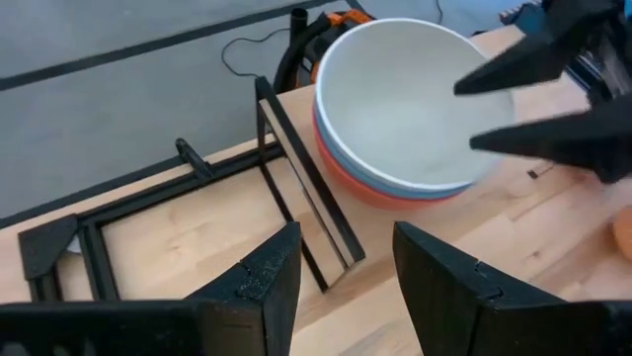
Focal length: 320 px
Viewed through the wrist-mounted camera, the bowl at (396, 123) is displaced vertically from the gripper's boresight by 0.1 inches up.
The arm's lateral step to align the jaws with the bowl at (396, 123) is 2.5 inches to the right.
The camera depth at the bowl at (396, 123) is 12.1 inches.
